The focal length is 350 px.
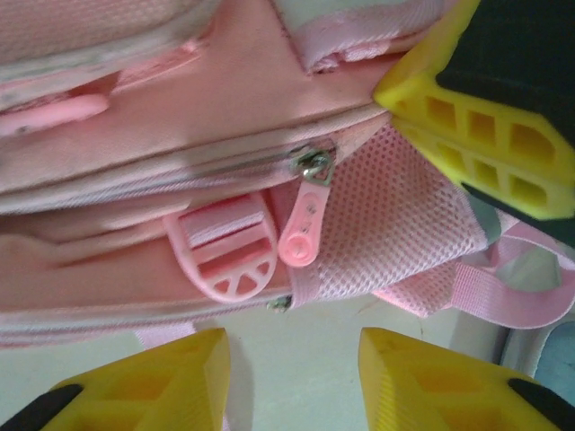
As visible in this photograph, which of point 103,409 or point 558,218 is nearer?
point 103,409

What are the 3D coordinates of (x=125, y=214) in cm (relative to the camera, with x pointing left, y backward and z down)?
(4.8, -10.3, 0.0)

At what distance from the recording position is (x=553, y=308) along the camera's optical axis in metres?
0.20

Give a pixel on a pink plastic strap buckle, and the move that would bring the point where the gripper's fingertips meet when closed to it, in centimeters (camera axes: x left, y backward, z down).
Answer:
[229,260], offset (2.0, -1.9, -2.0)

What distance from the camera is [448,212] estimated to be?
5.36 inches

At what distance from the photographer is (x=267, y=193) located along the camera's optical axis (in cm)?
12.1

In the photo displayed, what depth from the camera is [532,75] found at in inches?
2.71

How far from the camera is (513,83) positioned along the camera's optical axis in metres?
0.07

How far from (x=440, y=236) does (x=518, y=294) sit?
12.0cm

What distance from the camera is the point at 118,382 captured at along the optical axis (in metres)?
0.07

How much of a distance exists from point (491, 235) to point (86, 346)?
0.18 metres

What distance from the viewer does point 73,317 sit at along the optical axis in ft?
0.32

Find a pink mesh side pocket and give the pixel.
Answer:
(395, 233)

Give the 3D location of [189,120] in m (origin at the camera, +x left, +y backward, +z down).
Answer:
(0.028, -0.100, -0.026)

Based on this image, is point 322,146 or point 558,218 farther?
point 322,146

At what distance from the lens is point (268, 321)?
0.18m

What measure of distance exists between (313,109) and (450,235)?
7.2cm

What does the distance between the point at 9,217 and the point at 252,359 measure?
0.12 meters
